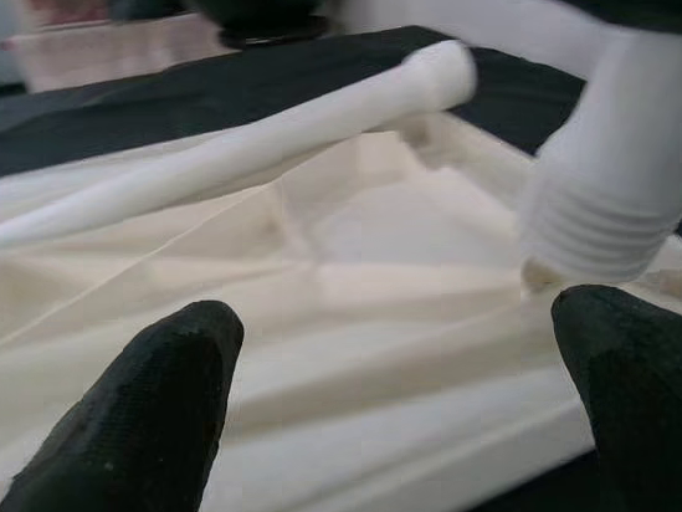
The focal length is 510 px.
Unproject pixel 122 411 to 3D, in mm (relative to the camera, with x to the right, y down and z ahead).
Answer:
(-27, 20, 65)

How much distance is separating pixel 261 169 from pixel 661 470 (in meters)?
0.338

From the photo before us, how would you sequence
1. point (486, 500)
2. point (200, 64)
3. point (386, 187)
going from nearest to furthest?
point (486, 500) < point (386, 187) < point (200, 64)

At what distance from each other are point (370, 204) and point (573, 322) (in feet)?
0.864

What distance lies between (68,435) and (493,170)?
0.346m

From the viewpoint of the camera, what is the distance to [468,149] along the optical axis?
15.40 inches

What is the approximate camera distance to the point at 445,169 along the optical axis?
36.6 cm

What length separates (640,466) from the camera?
69 mm

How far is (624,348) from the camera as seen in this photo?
0.073 meters

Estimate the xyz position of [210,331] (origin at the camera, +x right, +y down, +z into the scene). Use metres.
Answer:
(-0.023, 0.013, 0.090)

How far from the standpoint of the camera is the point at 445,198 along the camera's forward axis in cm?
34.5

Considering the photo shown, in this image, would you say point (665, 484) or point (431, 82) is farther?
point (431, 82)

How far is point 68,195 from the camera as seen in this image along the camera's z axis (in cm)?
34.2

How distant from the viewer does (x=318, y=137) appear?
15.09 inches

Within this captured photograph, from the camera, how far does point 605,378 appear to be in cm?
7.8

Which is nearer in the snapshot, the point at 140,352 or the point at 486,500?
the point at 140,352

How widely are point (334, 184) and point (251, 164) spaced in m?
0.061

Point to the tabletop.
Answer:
[511,511]
